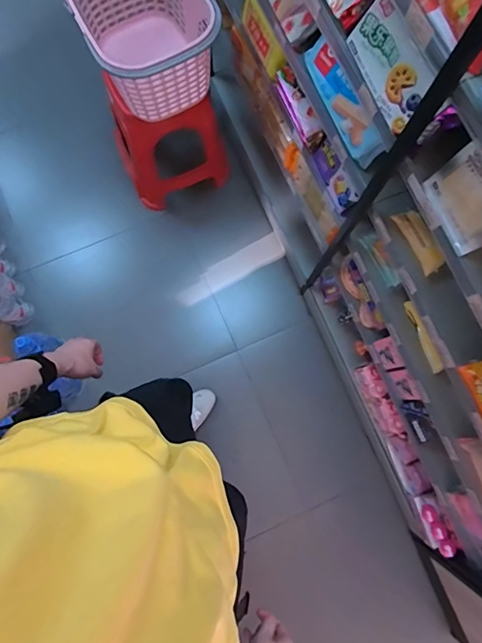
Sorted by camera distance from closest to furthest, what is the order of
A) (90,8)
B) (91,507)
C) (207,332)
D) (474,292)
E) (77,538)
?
(77,538) < (91,507) < (474,292) < (90,8) < (207,332)

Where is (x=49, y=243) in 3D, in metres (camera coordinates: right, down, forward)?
(-0.752, -0.306, 1.657)

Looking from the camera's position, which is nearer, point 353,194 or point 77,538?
point 77,538

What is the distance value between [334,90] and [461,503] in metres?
1.061

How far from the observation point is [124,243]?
167.1 centimetres

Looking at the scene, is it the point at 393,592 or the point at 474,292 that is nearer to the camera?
the point at 474,292

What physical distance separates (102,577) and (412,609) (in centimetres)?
186.4

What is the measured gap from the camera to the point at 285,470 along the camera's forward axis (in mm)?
1700

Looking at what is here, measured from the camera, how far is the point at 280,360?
1.662 metres

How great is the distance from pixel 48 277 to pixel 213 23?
1.084m

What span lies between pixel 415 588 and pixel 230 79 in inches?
81.16

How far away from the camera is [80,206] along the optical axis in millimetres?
1673

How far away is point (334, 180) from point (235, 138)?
2.576 feet

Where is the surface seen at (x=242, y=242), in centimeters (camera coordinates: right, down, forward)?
(0.5, -31.1, 166.0)

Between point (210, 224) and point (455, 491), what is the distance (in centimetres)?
120.9

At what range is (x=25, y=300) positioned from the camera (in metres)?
1.572

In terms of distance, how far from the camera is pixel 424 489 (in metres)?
1.317

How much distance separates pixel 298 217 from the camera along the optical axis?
1546 mm

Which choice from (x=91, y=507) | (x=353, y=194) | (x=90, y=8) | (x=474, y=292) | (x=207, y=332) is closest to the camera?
(x=91, y=507)

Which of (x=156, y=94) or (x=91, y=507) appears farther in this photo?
(x=156, y=94)

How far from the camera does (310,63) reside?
0.884m

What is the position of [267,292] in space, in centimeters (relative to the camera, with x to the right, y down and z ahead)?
(10.3, -11.2, 163.9)

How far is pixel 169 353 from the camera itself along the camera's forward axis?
1.648 metres
